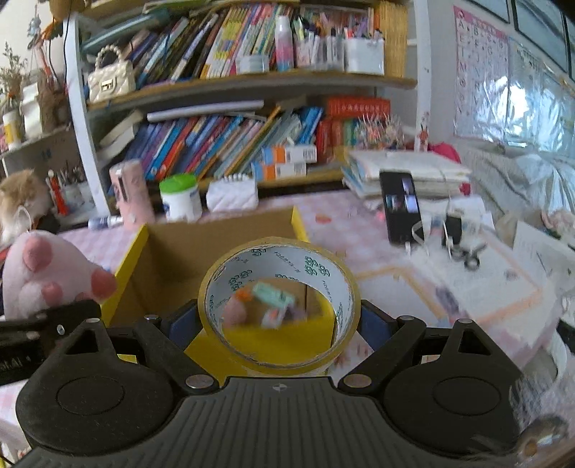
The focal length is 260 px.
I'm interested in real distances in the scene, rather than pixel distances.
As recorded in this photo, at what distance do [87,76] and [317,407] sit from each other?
0.781 meters

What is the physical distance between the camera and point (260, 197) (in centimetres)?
71.8

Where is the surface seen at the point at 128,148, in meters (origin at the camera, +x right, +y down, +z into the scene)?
(-0.413, -0.251, 0.637)

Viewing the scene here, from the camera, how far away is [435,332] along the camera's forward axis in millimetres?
76

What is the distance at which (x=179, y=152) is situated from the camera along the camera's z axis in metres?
0.664

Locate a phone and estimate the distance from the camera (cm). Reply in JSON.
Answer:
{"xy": [400, 207], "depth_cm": 48.3}

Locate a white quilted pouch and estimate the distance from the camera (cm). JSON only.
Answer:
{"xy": [233, 195], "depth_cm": 61.0}

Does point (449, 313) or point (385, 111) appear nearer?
point (449, 313)

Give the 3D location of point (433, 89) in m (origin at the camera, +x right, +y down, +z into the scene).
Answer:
(0.668, -0.634, 0.873)

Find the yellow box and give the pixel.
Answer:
(216, 252)

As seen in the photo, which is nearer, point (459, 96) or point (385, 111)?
point (385, 111)

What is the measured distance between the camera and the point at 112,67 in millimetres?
455

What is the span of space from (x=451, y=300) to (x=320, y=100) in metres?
0.652

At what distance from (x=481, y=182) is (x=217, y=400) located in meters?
1.193

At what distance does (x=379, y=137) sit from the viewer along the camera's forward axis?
2.278ft

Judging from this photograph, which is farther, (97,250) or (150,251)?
(97,250)

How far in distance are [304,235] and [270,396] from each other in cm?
27.9

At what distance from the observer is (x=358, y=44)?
51.2 cm

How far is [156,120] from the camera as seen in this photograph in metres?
0.583

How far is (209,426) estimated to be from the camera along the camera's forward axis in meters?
0.042
